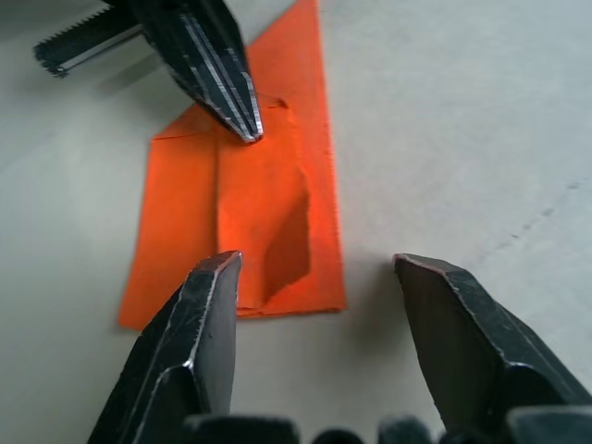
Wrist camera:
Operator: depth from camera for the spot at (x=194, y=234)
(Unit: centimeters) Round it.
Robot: 13 cm
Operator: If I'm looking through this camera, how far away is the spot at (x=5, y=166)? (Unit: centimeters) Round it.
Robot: 16 cm
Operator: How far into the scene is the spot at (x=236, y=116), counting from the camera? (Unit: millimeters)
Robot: 124 mm
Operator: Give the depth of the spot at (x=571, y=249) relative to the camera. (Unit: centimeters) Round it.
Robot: 10 cm
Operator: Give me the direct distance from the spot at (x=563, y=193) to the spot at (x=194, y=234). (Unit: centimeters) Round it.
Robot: 12 cm
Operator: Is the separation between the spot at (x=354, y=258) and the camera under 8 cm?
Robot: No
